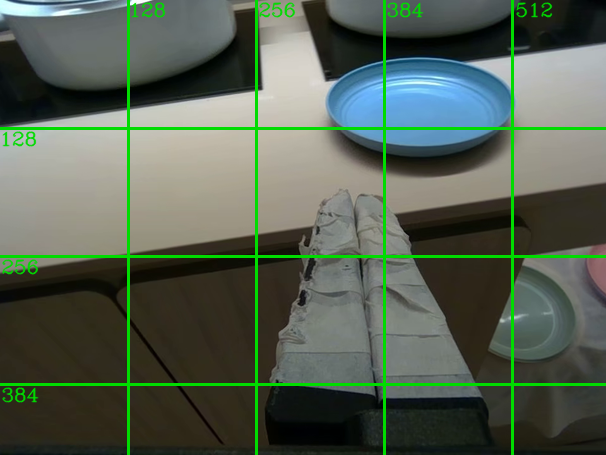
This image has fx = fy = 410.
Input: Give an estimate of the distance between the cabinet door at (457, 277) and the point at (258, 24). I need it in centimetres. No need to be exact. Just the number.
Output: 57
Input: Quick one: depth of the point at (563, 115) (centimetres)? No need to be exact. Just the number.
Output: 43
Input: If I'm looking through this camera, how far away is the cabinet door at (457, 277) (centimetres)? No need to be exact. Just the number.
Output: 41
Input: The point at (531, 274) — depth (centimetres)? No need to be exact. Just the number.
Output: 75
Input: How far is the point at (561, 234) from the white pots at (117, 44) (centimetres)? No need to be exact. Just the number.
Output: 57
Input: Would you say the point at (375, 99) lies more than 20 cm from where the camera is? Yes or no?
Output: yes
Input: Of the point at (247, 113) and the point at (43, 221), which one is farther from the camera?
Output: point at (247, 113)
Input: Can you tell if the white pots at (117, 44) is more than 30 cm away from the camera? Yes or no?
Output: yes
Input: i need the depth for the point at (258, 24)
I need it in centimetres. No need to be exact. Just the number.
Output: 74
